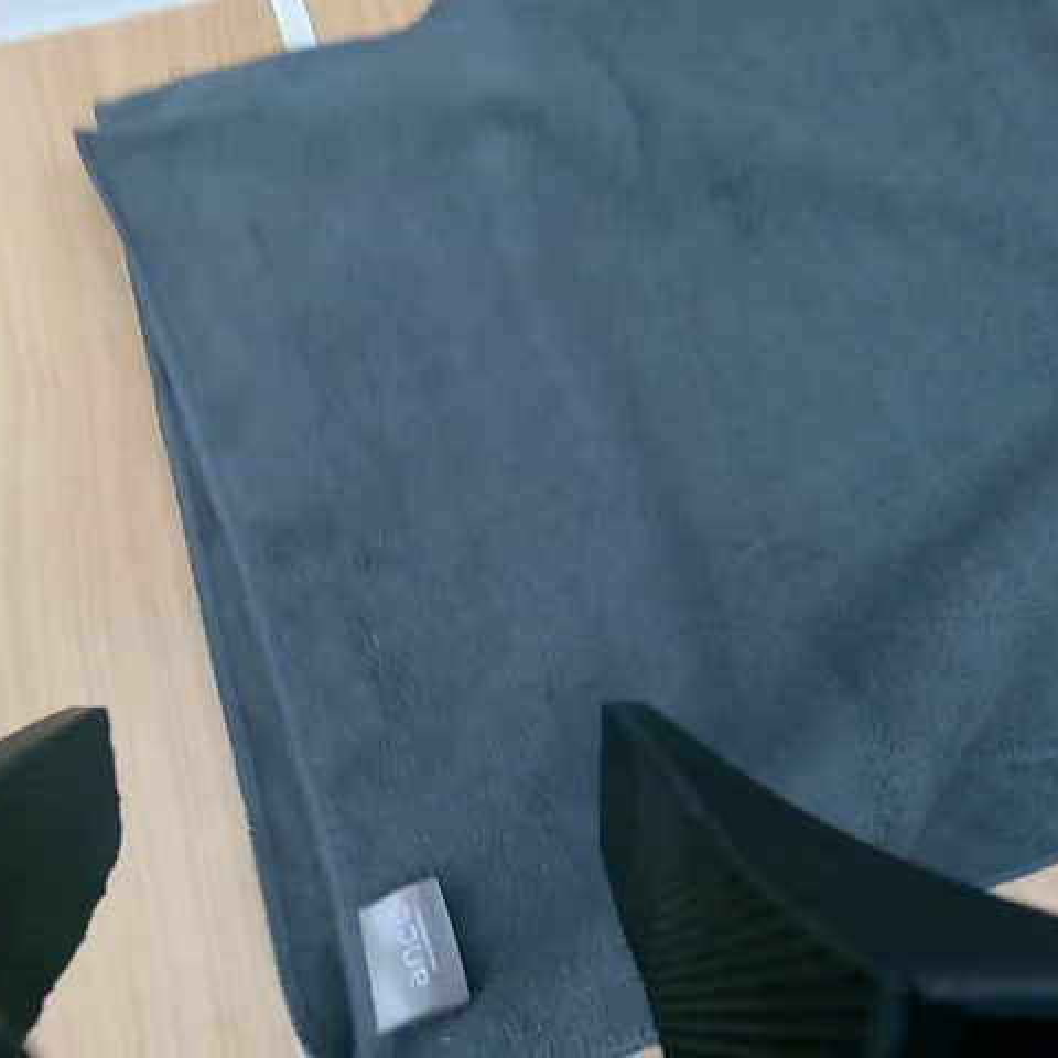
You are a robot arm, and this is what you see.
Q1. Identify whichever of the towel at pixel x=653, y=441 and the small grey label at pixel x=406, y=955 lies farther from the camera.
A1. The towel

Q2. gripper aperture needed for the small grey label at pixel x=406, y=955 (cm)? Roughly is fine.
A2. 3 centimeters

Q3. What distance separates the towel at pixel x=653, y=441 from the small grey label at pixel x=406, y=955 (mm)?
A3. 183 millimeters

